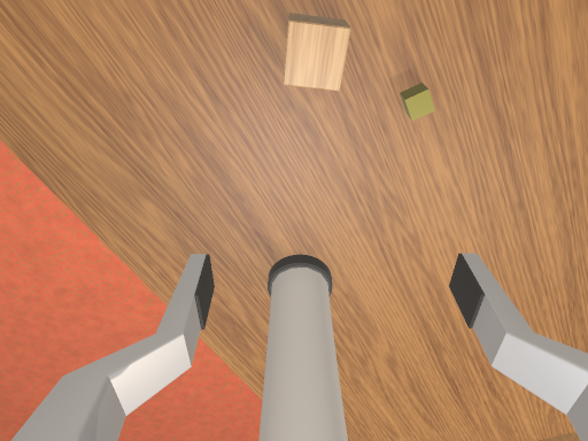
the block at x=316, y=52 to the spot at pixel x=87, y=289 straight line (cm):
185
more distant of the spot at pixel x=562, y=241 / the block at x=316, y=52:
spot at pixel x=562, y=241
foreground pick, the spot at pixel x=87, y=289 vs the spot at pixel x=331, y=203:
spot at pixel x=331, y=203
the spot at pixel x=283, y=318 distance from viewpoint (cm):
44
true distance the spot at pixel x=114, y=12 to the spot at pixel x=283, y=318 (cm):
35
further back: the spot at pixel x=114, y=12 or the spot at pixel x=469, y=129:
spot at pixel x=469, y=129
